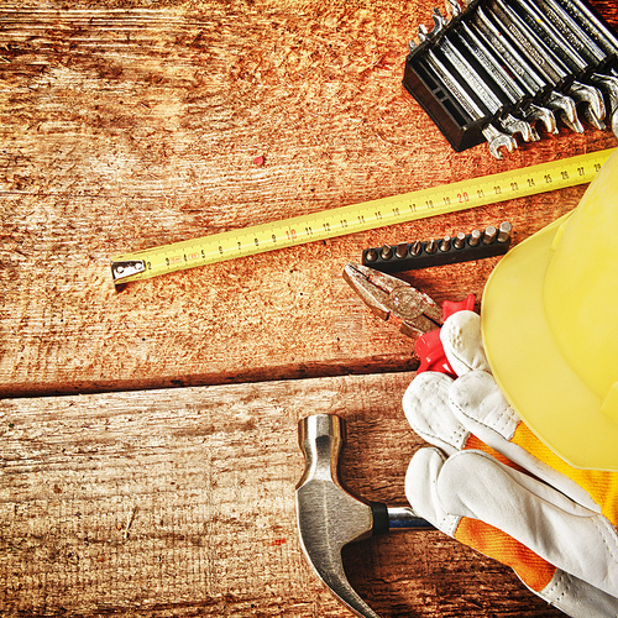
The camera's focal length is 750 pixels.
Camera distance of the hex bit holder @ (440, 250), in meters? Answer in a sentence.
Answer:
In camera coordinates, the hex bit holder @ (440, 250) has a depth of 0.421 meters.
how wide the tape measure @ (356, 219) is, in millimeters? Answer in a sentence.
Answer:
The estimated width of the tape measure @ (356, 219) is 15 millimeters.
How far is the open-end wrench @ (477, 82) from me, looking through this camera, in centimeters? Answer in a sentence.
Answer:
Looking through the camera, the open-end wrench @ (477, 82) is about 43.2 centimeters away.
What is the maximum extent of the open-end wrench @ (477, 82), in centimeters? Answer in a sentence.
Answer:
At its longest, the open-end wrench @ (477, 82) measures roughly 9.2 centimeters.
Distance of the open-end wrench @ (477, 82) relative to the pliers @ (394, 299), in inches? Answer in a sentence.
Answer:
Going straight from the pliers @ (394, 299) to the open-end wrench @ (477, 82) covers 5.4 inches.
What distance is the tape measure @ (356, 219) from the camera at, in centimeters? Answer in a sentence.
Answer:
Seen from the camera, the tape measure @ (356, 219) lies at a depth of 43.4 centimeters.
